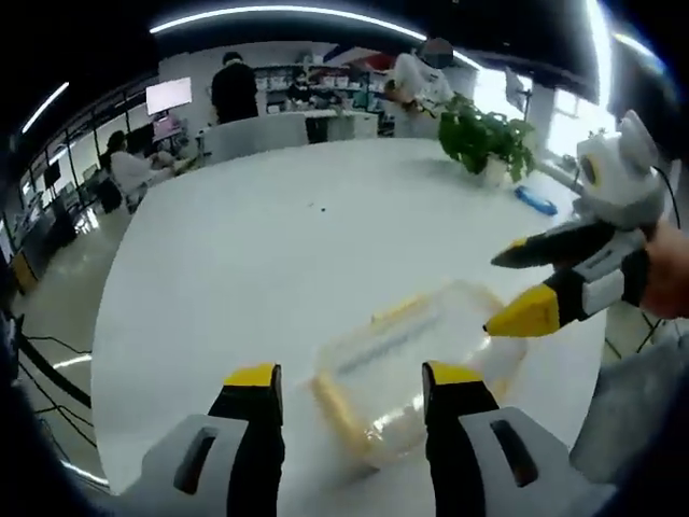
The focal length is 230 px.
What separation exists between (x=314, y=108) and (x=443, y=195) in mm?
4562

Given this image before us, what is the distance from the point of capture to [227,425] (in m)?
0.050

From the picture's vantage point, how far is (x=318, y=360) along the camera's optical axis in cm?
21.8

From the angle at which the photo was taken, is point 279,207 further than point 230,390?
Yes

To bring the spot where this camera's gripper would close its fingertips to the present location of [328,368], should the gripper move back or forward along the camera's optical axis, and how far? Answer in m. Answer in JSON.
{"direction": "forward", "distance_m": 0.086}

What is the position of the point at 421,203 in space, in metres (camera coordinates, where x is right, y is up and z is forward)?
(0.163, 0.130, 0.504)

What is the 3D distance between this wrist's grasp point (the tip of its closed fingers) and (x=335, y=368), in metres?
0.106

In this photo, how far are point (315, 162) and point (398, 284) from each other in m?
0.569

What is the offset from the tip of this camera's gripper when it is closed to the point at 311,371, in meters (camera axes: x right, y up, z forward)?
(-0.037, -0.062, 0.083)

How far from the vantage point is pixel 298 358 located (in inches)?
8.60

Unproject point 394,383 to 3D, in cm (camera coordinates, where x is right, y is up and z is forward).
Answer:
(4.3, -12.5, 20.1)

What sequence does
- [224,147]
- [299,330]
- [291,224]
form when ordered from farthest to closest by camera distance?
[224,147] → [291,224] → [299,330]

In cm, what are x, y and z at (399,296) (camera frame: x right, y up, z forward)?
(6.3, -4.9, 29.1)

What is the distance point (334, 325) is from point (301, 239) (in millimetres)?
173

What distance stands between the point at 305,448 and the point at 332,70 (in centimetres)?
552.6

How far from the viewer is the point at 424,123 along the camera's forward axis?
1216 millimetres

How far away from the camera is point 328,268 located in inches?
12.76

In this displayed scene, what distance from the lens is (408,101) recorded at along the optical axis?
1.159m

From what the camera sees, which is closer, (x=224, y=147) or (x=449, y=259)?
(x=449, y=259)

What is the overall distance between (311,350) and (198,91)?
4.637 m

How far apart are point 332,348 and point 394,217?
298 mm

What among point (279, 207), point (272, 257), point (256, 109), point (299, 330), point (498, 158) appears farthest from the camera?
point (256, 109)

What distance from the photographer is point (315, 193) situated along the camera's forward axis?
51.3cm

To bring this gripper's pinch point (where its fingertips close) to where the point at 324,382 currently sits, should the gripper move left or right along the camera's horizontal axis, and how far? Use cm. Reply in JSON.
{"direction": "left", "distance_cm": 2.3}

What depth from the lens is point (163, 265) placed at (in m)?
0.306

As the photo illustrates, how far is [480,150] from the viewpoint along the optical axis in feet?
1.857

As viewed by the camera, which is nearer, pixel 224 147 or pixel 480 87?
pixel 224 147
